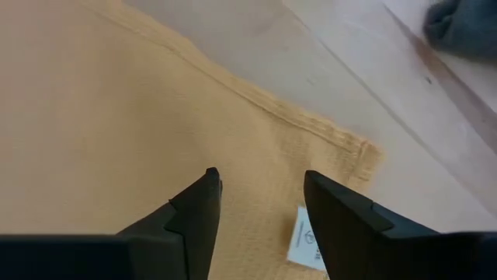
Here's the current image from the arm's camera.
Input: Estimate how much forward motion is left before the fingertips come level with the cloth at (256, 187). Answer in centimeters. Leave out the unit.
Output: 3.5
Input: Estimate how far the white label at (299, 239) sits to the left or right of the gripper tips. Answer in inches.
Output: 0.8 to the right
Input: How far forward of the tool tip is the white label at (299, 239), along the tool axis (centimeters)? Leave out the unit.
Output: 2.3
